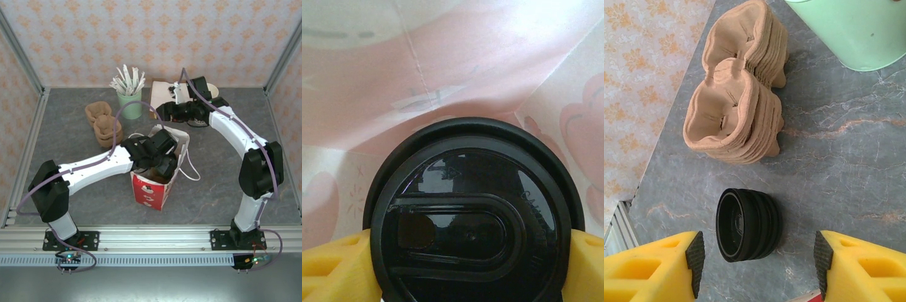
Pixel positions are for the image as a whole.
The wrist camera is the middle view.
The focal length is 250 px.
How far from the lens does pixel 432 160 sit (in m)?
0.089

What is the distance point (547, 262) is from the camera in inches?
3.28

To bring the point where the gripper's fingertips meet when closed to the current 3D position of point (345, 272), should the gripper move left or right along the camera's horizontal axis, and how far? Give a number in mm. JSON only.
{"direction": "left", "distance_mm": 36}

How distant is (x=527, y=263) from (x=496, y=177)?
1.24 inches

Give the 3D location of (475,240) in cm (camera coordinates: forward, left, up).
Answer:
(8.6, -0.8, -3.1)

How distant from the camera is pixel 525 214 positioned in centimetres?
8.6

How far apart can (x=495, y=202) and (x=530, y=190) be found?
1.4cm

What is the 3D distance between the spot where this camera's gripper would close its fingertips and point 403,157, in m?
0.042

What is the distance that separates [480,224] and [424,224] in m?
0.019

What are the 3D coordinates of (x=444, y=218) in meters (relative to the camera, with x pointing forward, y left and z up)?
(0.087, 0.003, -0.024)

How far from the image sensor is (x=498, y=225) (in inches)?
3.38

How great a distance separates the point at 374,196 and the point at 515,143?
0.058 meters

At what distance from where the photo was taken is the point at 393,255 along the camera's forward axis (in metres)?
0.086

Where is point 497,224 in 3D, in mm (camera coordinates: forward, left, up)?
(86, -16, -26)

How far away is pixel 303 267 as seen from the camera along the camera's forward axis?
0.071 m

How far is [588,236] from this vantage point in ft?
0.270

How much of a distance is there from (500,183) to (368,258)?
0.168 feet

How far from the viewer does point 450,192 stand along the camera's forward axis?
3.50 inches

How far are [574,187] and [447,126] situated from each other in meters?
0.055

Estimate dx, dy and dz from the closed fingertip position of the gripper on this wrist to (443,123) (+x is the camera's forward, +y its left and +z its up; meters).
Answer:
(0.003, 0.011, 0.045)

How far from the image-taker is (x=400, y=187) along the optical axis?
89 mm
